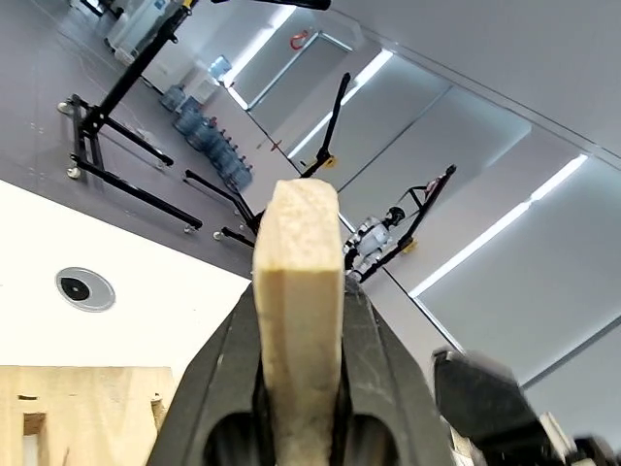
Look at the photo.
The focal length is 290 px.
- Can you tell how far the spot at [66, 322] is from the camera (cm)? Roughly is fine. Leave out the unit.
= 27
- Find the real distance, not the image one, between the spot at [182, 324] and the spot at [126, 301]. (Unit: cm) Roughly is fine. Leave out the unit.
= 8
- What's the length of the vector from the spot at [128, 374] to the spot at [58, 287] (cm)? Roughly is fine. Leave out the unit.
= 12
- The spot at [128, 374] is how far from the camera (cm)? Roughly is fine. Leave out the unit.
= 25
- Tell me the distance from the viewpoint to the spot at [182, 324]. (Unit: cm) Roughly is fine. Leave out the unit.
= 39
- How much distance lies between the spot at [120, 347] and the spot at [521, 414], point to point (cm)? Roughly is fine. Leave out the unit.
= 33
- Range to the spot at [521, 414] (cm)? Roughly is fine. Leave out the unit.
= 13
